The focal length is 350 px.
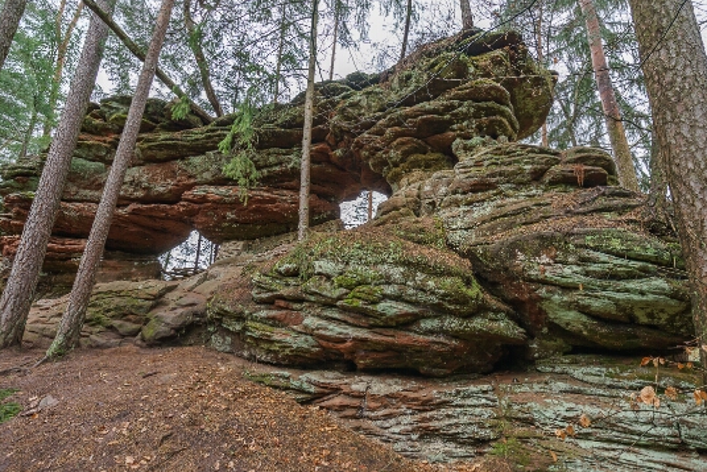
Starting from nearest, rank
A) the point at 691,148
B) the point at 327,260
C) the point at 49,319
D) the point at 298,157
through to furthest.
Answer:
the point at 691,148 < the point at 327,260 < the point at 49,319 < the point at 298,157

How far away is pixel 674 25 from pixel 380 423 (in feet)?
18.0

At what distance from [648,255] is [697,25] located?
2.79 m

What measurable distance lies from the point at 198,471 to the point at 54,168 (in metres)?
6.98

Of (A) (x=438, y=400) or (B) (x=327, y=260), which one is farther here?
(B) (x=327, y=260)

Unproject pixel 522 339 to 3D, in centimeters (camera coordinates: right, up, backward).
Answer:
(257, -157, -521)

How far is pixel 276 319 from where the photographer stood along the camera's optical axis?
19.2 ft

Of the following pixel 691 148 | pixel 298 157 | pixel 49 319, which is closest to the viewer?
pixel 691 148

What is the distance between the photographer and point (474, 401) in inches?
191

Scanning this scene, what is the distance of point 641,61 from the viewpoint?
3332 mm

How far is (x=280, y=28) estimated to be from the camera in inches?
330

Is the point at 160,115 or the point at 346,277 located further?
the point at 160,115

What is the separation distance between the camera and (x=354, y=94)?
1070 centimetres

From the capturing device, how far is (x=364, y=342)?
17.1 feet

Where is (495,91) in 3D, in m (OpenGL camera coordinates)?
(3.60, 3.65, -8.83)

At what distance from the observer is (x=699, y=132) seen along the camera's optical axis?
299 cm

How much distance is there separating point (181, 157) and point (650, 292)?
41.2ft

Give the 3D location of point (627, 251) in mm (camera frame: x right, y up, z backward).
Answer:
(3824, -215, -4787)

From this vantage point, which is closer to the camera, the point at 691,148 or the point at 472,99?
the point at 691,148

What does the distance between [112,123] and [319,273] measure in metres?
10.0

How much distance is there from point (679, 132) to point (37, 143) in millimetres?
16850

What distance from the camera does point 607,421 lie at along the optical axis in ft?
14.0

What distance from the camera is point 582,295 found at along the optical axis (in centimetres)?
480
